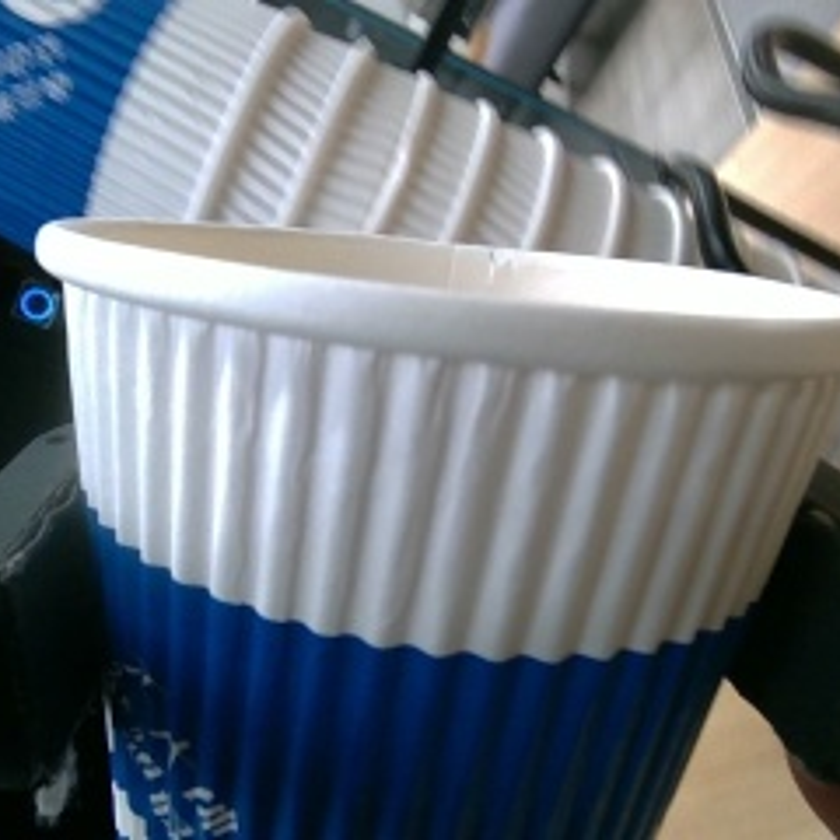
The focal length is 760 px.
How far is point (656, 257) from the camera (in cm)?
15.7
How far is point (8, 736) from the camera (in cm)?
6.9
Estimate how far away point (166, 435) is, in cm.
5.8
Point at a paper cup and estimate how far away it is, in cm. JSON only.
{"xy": [439, 579], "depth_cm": 5.6}
